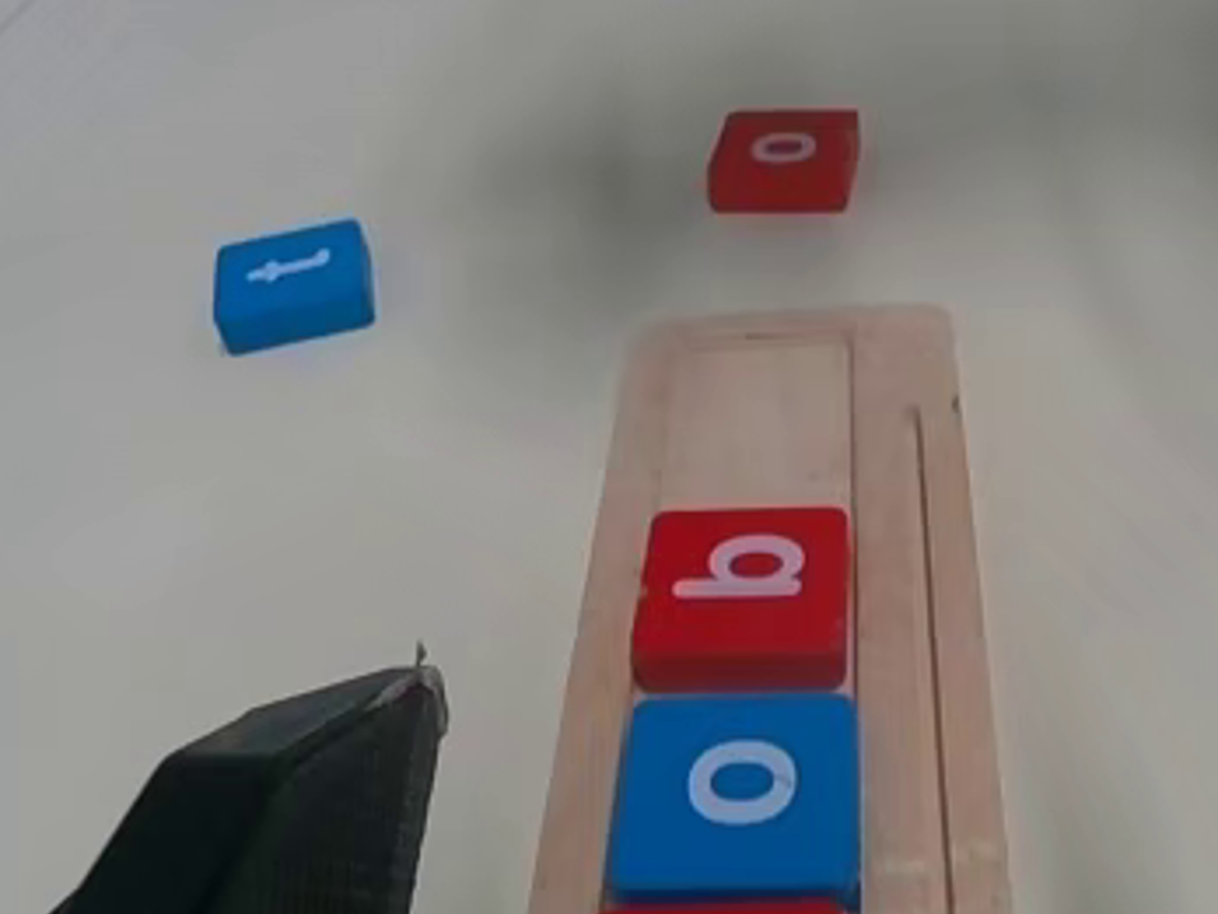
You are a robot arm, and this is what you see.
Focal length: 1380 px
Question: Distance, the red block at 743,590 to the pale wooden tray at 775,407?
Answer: 4.5cm

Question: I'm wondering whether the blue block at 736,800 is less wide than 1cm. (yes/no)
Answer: no

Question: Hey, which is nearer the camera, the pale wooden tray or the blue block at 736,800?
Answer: the blue block

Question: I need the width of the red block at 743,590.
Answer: 2.9cm

